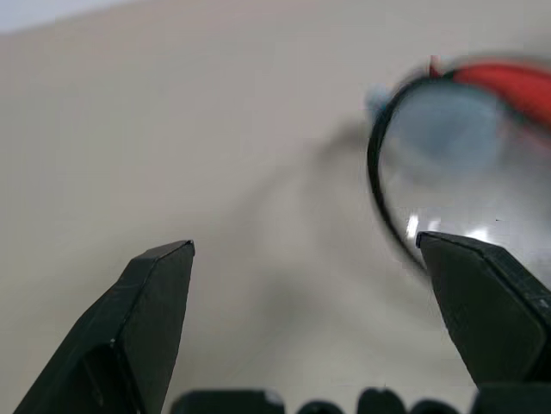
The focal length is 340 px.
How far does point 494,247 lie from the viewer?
0.08 meters

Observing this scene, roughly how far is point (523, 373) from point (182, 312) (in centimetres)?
7.6

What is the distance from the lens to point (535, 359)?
6.1cm

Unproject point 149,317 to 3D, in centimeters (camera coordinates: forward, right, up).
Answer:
(6.8, -2.6, -2.2)

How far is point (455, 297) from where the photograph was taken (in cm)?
8.4

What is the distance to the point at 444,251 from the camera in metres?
0.09

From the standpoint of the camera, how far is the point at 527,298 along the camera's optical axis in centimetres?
6.3

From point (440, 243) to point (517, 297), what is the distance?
2.9 centimetres

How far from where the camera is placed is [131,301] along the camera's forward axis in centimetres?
6.4

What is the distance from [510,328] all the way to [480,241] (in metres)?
0.02

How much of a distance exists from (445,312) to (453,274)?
0.01 metres

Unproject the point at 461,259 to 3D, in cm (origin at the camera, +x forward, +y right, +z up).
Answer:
(8.2, 4.5, -1.2)

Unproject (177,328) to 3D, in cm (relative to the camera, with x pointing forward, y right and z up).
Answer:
(8.6, -2.5, -3.0)

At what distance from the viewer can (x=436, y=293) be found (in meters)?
0.09

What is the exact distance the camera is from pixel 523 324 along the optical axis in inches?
2.45

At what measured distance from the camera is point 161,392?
7.2 cm
